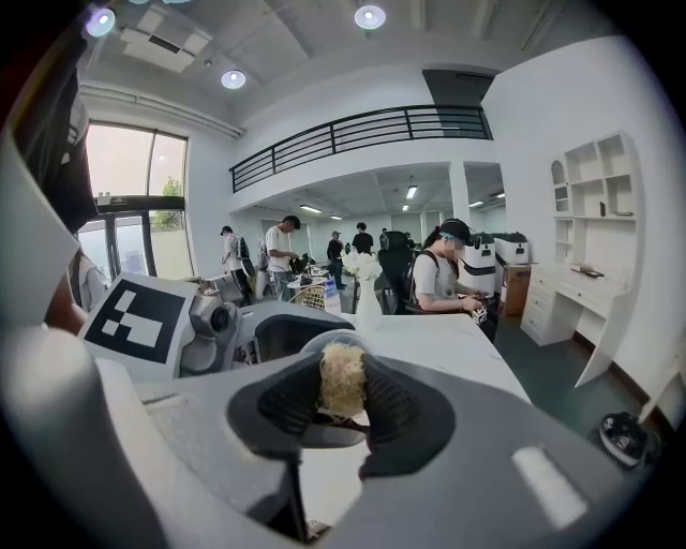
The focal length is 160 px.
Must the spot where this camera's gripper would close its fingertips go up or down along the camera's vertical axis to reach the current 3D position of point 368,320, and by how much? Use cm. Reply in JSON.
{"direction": "down", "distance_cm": 12.3}

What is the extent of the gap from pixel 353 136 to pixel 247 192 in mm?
2812

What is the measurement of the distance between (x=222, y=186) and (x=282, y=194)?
1972 mm

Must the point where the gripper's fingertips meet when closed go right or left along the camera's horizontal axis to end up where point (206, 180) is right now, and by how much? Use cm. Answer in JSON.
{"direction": "left", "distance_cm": 341.1}

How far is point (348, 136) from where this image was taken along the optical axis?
264.5 cm

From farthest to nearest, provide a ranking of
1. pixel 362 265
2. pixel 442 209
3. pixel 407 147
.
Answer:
pixel 442 209 → pixel 407 147 → pixel 362 265

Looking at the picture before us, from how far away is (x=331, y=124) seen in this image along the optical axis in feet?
8.604

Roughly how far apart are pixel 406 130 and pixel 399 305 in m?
3.214

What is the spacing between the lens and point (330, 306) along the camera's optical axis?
2.169ft

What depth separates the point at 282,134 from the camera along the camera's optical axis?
117.88 inches

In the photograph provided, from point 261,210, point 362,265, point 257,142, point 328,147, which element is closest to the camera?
point 362,265

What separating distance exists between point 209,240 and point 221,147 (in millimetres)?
2659

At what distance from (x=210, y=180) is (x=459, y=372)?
17.360 feet

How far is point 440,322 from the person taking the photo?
0.593 metres

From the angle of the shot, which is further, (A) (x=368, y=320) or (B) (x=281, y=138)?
(B) (x=281, y=138)

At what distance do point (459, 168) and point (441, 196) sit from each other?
3.034 metres

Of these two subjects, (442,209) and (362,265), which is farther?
(442,209)

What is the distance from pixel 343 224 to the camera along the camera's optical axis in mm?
5863

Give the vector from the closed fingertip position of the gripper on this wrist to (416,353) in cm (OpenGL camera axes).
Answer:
(23.3, -19.5, -34.5)

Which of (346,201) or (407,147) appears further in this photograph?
(346,201)

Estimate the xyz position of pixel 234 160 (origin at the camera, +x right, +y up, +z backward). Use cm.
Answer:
(-314.4, 326.4, -354.2)

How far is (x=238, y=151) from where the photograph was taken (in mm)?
3452

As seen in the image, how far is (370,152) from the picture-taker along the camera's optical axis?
8.154ft

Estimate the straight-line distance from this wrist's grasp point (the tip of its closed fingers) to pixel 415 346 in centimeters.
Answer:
48.1

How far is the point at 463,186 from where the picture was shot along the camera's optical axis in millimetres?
2189

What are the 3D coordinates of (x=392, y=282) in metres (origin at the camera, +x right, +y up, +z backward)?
(0.410, -0.071, -1.323)

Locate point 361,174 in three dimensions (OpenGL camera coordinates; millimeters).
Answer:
(331, 1856, -2723)
